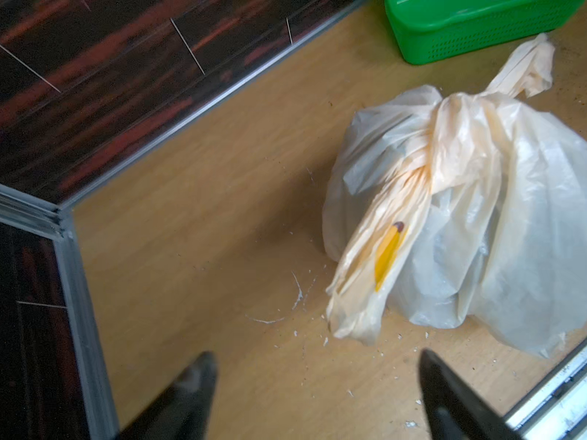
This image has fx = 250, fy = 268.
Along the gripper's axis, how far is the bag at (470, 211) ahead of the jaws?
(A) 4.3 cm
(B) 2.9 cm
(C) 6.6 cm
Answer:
C
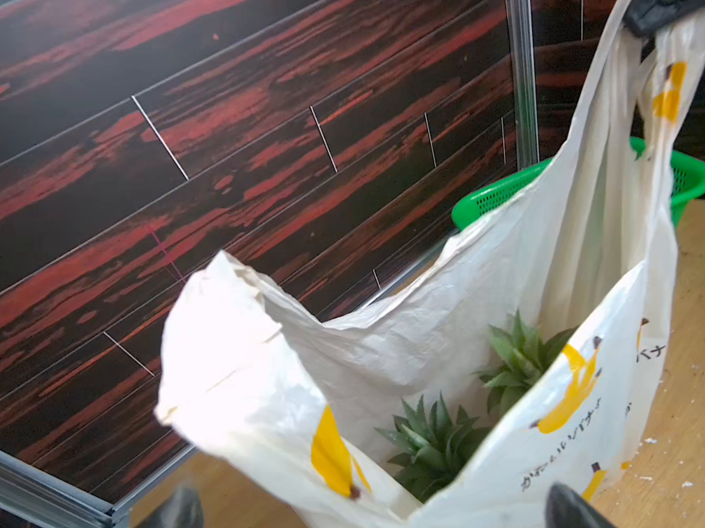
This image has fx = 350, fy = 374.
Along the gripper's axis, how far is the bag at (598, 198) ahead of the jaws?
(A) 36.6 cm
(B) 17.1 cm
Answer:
B
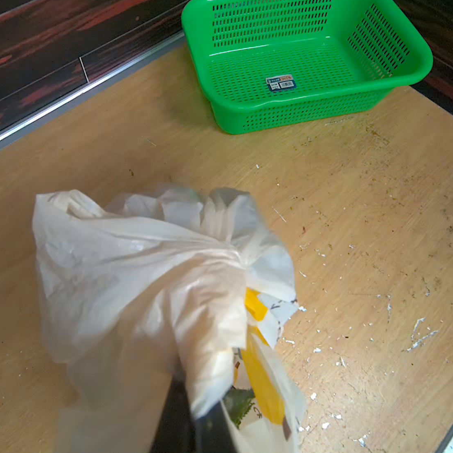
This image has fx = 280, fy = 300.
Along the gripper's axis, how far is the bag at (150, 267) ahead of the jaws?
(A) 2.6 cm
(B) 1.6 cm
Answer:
A
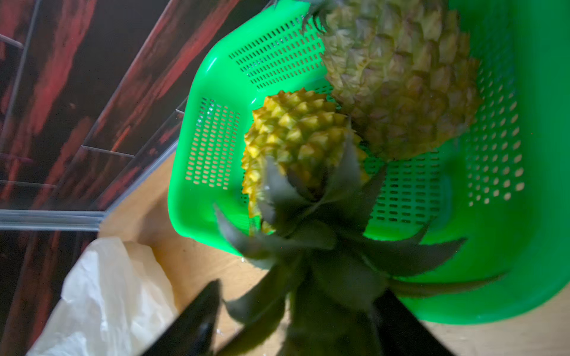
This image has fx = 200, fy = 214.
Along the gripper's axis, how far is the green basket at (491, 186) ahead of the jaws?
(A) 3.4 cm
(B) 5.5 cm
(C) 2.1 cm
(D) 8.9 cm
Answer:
B
